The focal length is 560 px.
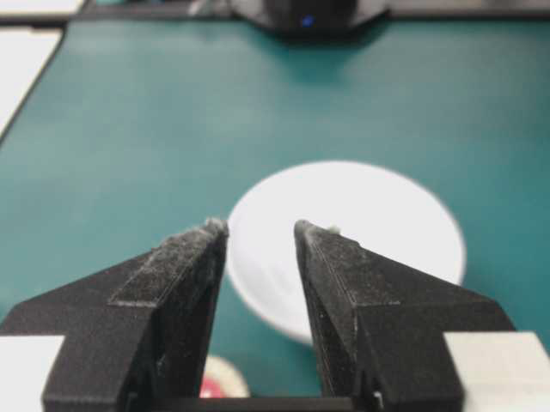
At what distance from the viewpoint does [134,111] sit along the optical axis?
593mm

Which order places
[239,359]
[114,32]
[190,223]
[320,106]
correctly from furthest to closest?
1. [114,32]
2. [320,106]
3. [190,223]
4. [239,359]

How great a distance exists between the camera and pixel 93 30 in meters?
0.725

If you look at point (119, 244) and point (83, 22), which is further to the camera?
point (83, 22)

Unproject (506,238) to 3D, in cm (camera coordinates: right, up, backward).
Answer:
(19.1, -2.0, -45.4)

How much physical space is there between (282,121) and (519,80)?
0.274 meters

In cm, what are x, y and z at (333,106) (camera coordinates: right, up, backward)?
(6.6, 11.4, -59.0)

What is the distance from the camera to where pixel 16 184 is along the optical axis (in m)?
0.521

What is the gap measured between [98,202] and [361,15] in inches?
15.68

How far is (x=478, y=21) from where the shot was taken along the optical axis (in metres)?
0.718

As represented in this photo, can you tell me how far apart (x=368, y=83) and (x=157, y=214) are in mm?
285

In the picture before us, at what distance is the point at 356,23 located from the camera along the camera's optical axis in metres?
0.672

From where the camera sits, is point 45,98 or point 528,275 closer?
point 528,275

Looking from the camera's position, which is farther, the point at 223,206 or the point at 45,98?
the point at 45,98

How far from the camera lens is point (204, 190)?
0.504 meters

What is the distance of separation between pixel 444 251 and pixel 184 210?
0.226 meters

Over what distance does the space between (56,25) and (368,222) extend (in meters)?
0.529

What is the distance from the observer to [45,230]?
478mm

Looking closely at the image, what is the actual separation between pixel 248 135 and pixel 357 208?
0.577 ft

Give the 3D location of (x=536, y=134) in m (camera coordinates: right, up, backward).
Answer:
(0.261, 0.079, -0.550)

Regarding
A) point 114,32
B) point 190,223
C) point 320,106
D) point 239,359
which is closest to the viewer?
point 239,359

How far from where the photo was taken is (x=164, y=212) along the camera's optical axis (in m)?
0.487

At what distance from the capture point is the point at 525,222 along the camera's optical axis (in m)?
0.465
